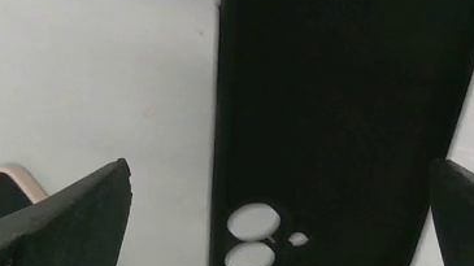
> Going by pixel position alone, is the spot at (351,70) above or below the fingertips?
above
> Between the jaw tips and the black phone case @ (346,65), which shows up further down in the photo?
the jaw tips
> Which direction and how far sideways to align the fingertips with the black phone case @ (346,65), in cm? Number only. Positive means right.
1.8
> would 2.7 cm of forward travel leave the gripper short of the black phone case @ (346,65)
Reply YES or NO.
NO
